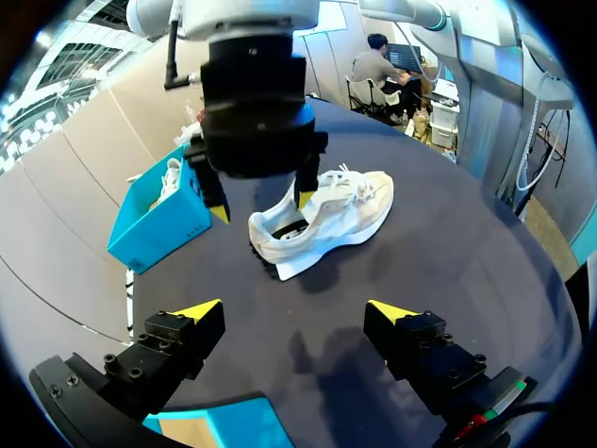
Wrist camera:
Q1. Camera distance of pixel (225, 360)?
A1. It's about 0.265 metres away.

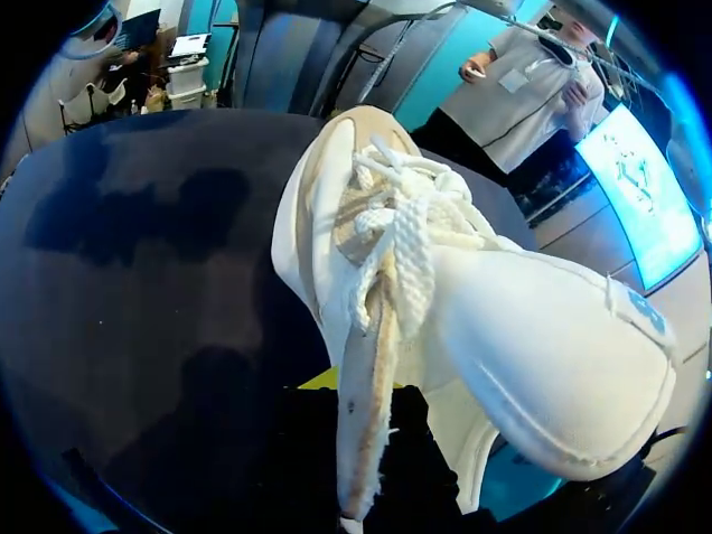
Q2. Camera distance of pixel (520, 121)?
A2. It's about 0.574 metres away.

